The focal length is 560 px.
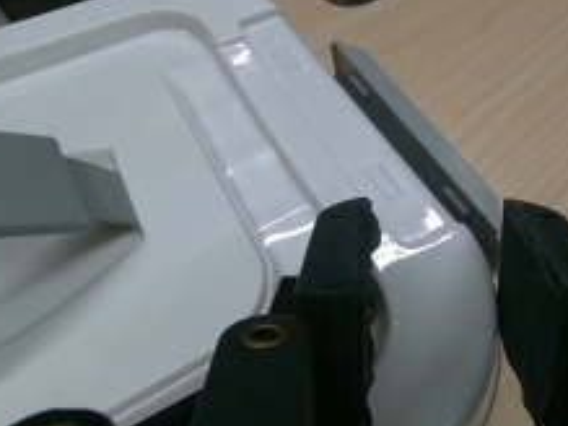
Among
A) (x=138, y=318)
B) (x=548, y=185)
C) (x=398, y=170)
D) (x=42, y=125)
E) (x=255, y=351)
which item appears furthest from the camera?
(x=548, y=185)

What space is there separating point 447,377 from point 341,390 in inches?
1.04

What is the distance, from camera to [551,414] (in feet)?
0.244

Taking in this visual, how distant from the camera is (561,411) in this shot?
0.239 feet

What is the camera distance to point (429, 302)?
105 millimetres

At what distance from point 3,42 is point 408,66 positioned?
21.9 centimetres

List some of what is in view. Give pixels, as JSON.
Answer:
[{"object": "white plastic lidded box", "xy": [232, 157]}]

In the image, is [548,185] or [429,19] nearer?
[548,185]

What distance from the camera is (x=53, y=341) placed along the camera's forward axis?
0.179 metres

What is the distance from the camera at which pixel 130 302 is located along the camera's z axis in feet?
0.588

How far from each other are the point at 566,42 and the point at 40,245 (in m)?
0.317

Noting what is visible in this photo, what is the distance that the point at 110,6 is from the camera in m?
0.231

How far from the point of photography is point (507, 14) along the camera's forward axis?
0.364 m

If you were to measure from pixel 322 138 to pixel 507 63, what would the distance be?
0.221 m

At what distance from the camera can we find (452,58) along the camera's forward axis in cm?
34.6

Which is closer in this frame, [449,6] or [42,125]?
[42,125]

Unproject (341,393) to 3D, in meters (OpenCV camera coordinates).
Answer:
(0.008, 0.025, 0.077)

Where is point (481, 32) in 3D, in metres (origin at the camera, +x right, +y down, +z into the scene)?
(0.130, -0.120, 0.357)
